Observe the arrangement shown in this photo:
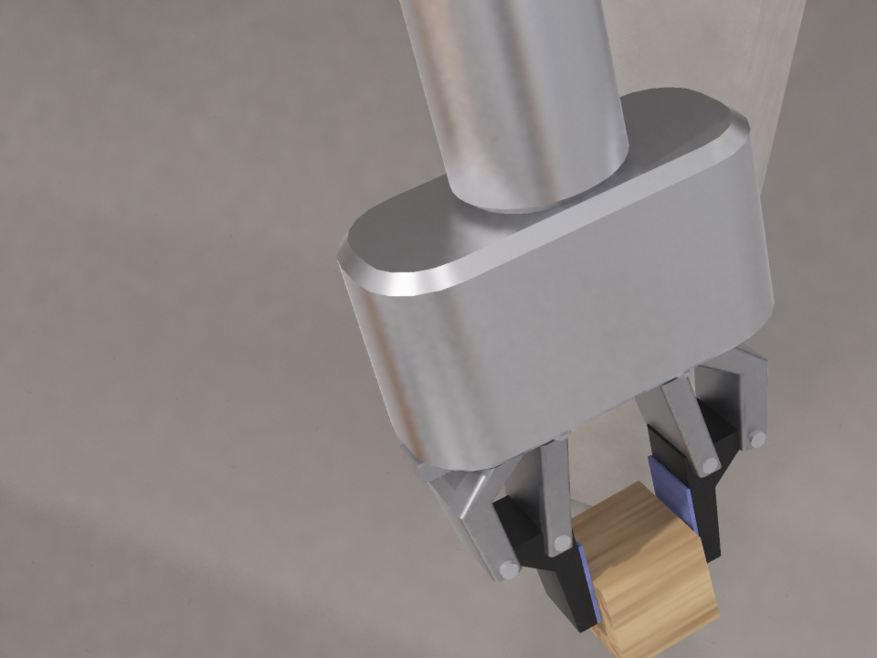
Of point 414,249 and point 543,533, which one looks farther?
point 543,533

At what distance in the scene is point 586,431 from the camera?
5.236 feet

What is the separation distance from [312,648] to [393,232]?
1.257 metres

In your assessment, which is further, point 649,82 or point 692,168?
point 649,82

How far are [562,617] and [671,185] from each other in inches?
51.10

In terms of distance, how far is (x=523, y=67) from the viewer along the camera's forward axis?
0.274 metres

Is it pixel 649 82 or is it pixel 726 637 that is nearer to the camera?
pixel 649 82

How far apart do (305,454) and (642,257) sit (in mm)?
1442

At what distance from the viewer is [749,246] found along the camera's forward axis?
0.315 meters

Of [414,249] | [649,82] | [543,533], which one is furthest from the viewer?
[649,82]

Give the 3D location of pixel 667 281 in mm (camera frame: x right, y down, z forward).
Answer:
(51, -10, 308)

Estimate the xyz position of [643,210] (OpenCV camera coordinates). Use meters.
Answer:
(0.044, -0.025, 0.297)

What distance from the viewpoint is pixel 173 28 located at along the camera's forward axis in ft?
8.270

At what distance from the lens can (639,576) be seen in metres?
0.354

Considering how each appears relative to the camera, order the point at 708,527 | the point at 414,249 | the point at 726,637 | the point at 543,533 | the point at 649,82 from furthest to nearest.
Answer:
the point at 726,637 > the point at 649,82 > the point at 708,527 > the point at 543,533 > the point at 414,249

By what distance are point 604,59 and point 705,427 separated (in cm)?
10.6

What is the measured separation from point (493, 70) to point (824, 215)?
197.5 cm

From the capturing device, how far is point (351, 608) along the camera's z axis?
1541 mm

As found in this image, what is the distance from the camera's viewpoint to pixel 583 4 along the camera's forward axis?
0.275 m

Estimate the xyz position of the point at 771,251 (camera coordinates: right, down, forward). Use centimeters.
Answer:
(50.1, -11.6, 207.7)

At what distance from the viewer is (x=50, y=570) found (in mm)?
1564

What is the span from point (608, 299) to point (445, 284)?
40 mm

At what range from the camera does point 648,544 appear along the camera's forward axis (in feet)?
1.185
